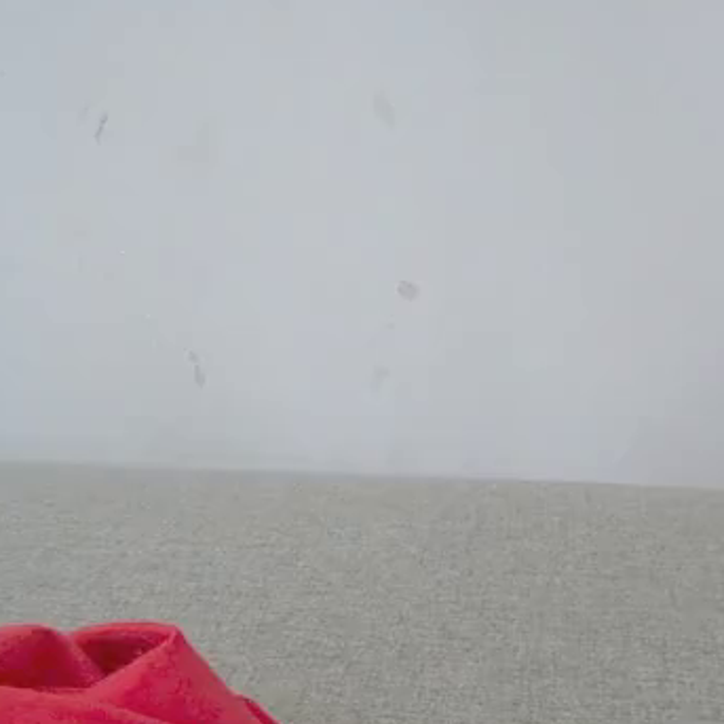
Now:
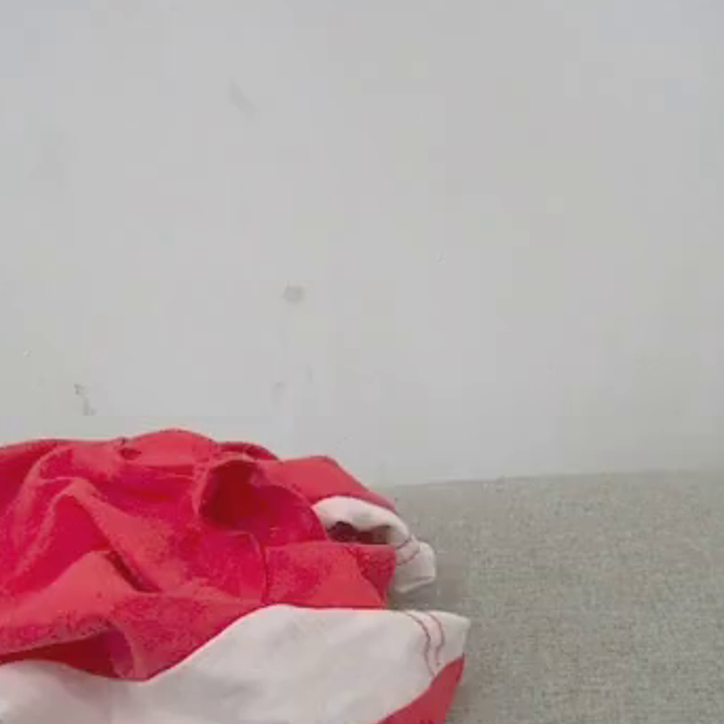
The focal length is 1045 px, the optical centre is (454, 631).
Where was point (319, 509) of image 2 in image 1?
moved
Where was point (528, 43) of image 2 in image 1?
[657, 82]
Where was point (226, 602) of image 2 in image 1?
moved
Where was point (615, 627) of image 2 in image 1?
[698, 628]
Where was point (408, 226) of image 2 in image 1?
[522, 239]
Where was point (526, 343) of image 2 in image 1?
[617, 358]
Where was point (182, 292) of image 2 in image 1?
[302, 276]
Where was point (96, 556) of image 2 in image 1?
moved
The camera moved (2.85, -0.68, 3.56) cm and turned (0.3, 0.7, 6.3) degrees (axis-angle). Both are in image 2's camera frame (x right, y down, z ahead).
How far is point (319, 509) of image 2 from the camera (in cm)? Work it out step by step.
Same point in image 1: it moved, so can't triangulate
Estimated depth ≈ 30.2 cm
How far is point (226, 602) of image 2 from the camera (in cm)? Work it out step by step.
Same point in image 1: it moved, so can't triangulate
Estimated depth ≈ 25.9 cm
